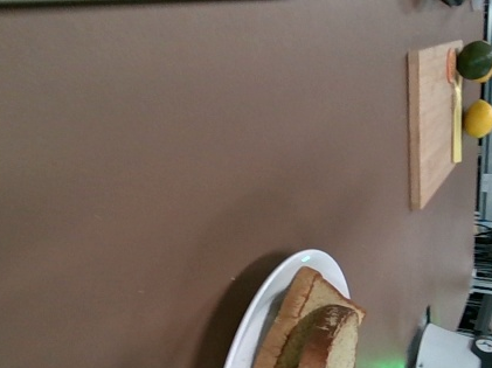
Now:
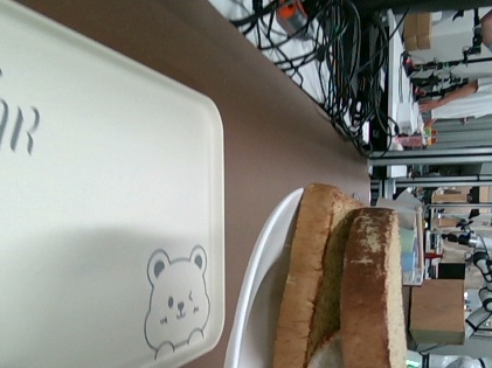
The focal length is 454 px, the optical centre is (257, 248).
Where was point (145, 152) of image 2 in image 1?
out of view
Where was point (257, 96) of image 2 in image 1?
out of view
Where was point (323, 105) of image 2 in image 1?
out of view
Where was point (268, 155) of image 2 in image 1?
out of view
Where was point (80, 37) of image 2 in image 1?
out of view
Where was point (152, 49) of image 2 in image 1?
out of view
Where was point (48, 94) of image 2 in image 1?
out of view
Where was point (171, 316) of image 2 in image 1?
out of view
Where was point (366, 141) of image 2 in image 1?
out of view
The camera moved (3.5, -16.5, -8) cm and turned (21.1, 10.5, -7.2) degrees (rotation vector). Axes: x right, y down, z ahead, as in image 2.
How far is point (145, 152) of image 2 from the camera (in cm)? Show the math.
Match in image 1: out of view, so can't triangulate
Depth ≈ 39.2 cm
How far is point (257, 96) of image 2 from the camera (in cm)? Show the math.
Match in image 1: out of view, so can't triangulate
Depth ≈ 61.6 cm
